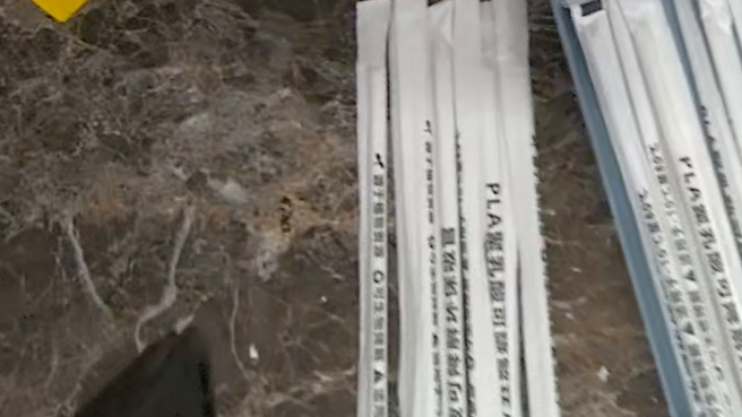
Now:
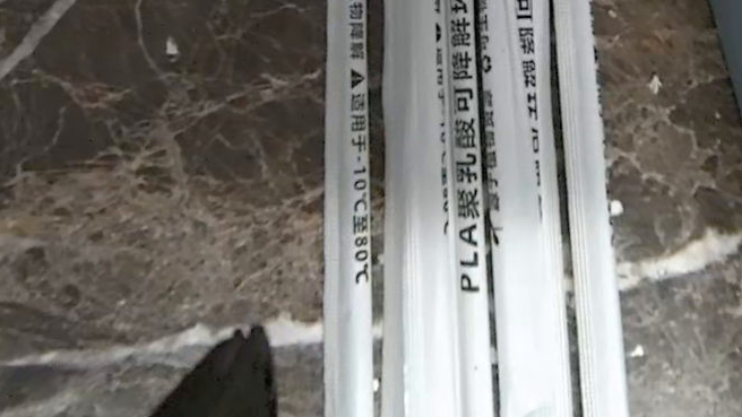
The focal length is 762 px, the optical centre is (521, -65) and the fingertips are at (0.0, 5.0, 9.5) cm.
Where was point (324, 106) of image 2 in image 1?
[356, 397]
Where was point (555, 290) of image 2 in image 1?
out of view
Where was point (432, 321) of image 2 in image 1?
out of view
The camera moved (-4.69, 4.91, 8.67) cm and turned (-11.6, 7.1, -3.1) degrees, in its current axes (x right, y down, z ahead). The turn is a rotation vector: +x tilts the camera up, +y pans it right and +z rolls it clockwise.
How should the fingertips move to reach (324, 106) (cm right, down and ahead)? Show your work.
In image 1: (356, 397)
Lens distortion: small, but non-square pixels can throw off triangulation
Depth by eye ≈ 18.5 cm
Right of the camera ≈ -4.8 cm
Down from the camera ≈ 3.9 cm
From the fingertips = (right, down, depth) − fingertips = (-4.8, 3.9, 18.5) − (0.0, 5.0, 9.5) = (-4.8, -1.1, 9.0) cm
Between the fingers? no
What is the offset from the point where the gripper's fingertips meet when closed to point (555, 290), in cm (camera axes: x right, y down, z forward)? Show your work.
In image 1: out of view, so can't triangulate
Depth by eye ≈ 18.2 cm
Right of the camera ≈ 0.8 cm
Down from the camera ≈ 8.0 cm
From the fingertips = (right, down, depth) − fingertips = (0.8, 8.0, 18.2) − (0.0, 5.0, 9.5) = (0.8, 3.0, 8.7) cm
Between the fingers? no
